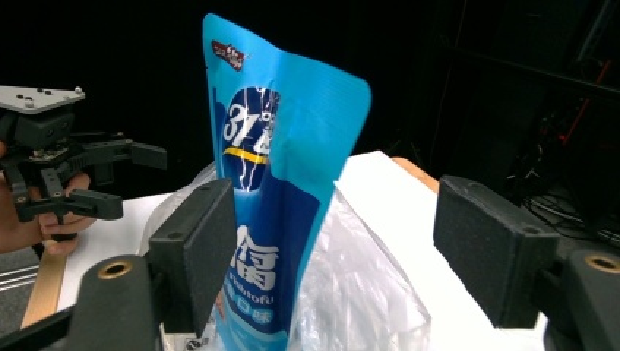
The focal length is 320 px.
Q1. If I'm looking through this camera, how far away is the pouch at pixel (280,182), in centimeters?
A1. 15.6

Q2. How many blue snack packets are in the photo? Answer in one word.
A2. One

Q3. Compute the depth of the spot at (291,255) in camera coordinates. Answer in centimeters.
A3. 16.4

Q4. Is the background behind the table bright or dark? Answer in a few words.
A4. Very dark, almost black

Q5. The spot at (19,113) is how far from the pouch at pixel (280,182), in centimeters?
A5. 27.4

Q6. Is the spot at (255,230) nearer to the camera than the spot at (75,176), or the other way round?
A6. spot at (255,230)

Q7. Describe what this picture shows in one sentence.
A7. A blue food packet with white writing stands upright between black gripper jaws, with a clear plastic bag on a white table behind it and a hand holding another black gripper at the left.

